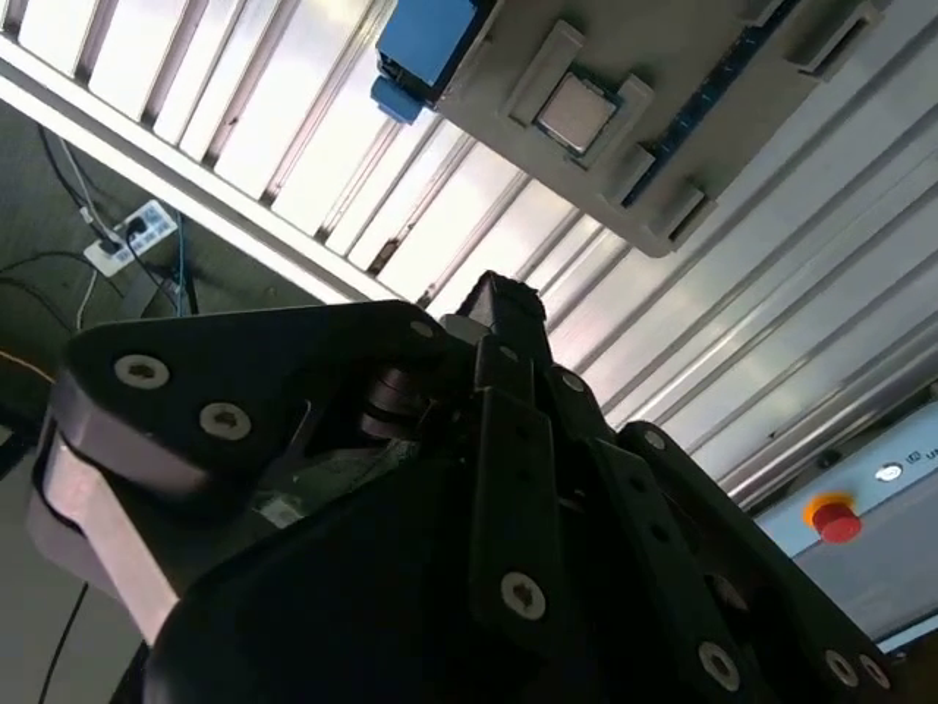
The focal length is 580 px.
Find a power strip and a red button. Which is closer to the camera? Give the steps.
Power strip: pixel (161, 226), depth ≈ 124.1 cm
Red button: pixel (836, 521), depth ≈ 41.1 cm
Comparison: 41.1 < 124.1
Closer to the camera: red button
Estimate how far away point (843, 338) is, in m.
0.400
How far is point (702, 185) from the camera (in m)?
0.341
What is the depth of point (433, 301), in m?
0.400
